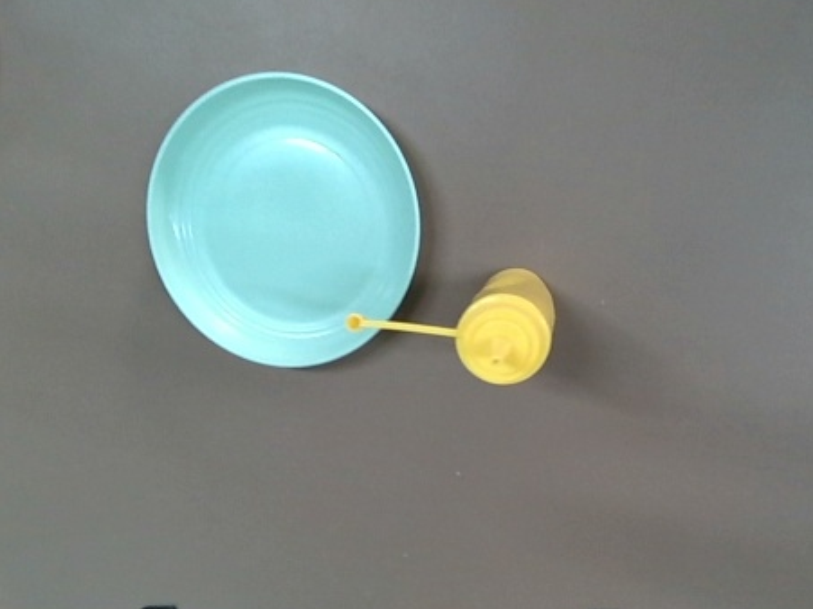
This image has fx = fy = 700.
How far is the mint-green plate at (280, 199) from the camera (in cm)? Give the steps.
Physical size: about 19.9 cm
Opposite edges: (283, 74), (283, 366)
Size in the image = 366 - 74 = 292 px
Distance from the camera = focal length * physical size / size in the image = 700 * 19.9 / 292 = 47.7 cm
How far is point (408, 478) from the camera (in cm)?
53.5
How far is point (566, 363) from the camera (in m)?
0.492
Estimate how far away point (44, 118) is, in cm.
51.9
